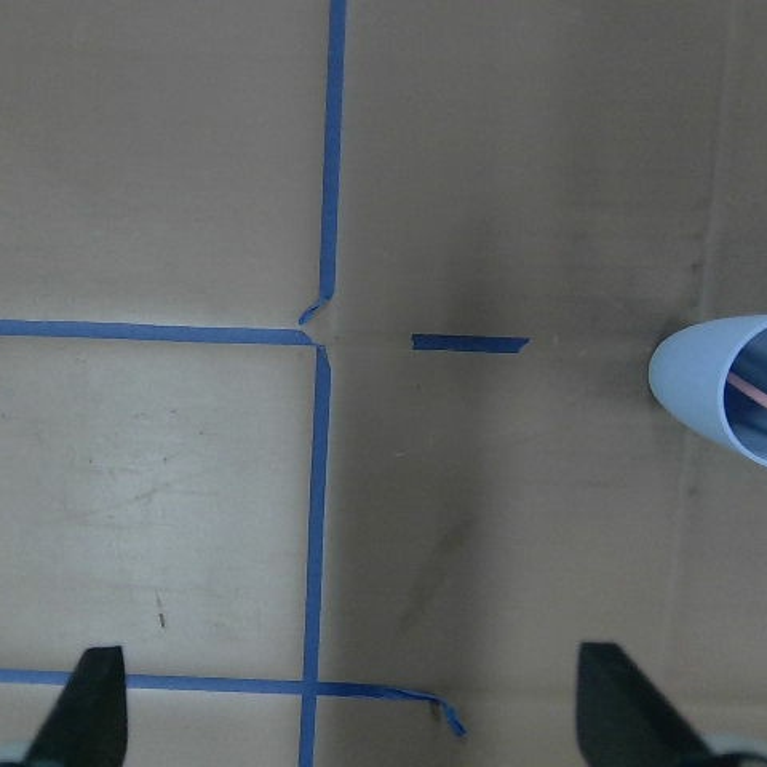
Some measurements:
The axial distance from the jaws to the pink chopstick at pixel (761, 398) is 0.274 m.
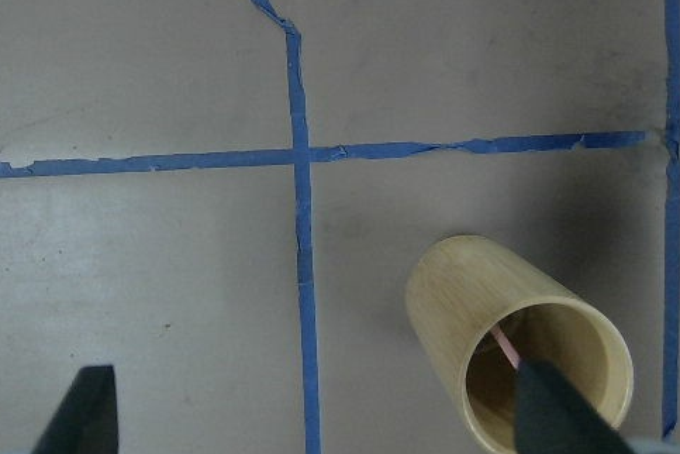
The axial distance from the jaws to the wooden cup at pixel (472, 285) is 0.177 m.
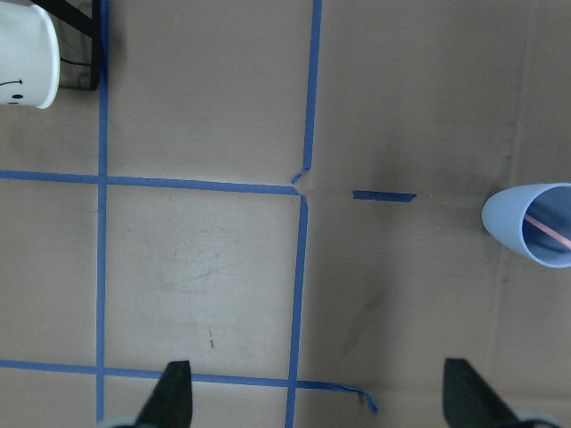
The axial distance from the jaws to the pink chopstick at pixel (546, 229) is 0.285 m.
